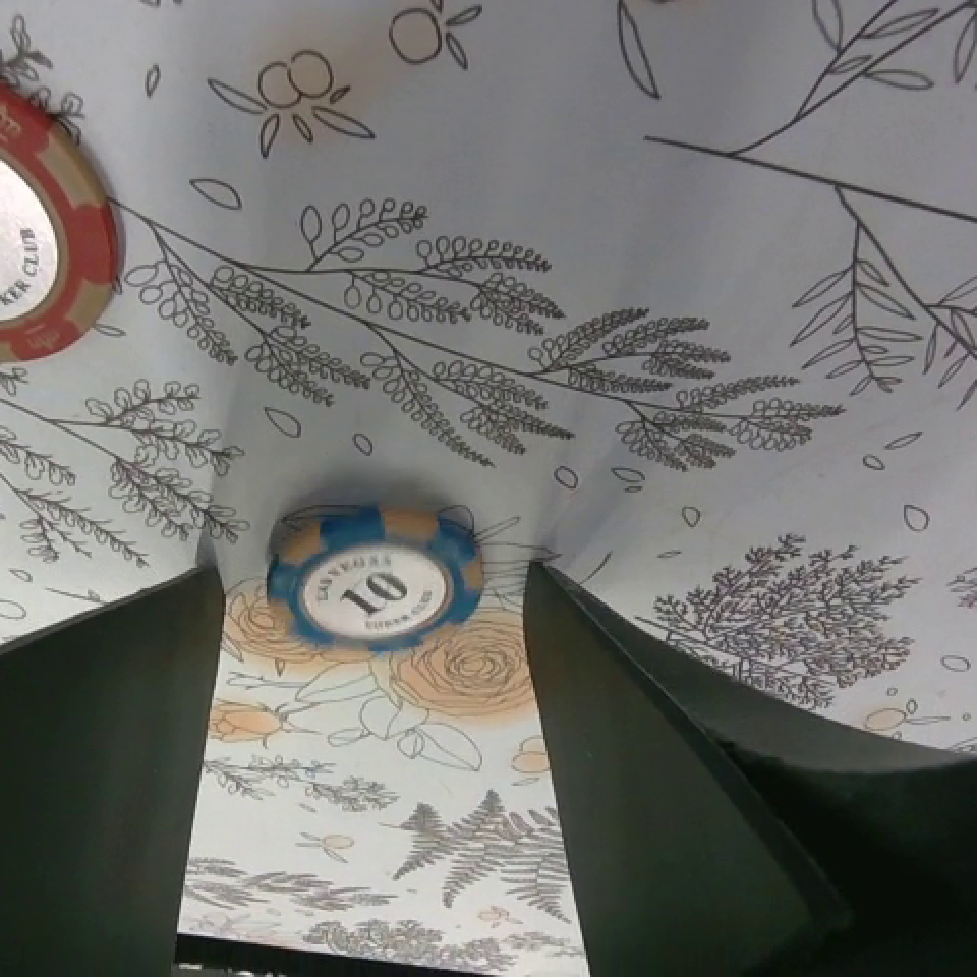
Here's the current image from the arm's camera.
(1) Estimate how far from the lens the blue chip is. Roughly is fine.
Solution: 14 cm
(2) How much jaw opening does the blue chip require? Roughly is fine.
Solution: 4 cm
